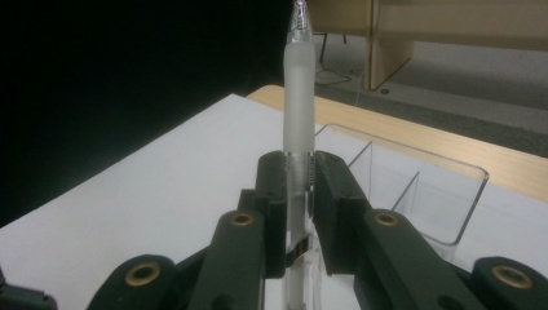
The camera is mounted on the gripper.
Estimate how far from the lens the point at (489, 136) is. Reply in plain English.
Close to 50.9in.
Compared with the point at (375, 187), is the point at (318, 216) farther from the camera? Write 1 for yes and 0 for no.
0
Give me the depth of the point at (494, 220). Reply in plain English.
That's 10.5in.
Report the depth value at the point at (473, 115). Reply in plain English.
The depth is 55.8in.
